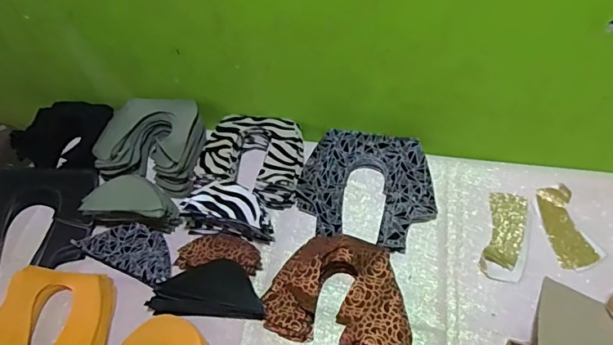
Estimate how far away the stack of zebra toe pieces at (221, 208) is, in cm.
67.2
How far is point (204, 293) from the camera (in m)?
0.612
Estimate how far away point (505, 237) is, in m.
0.661
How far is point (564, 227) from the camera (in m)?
0.653
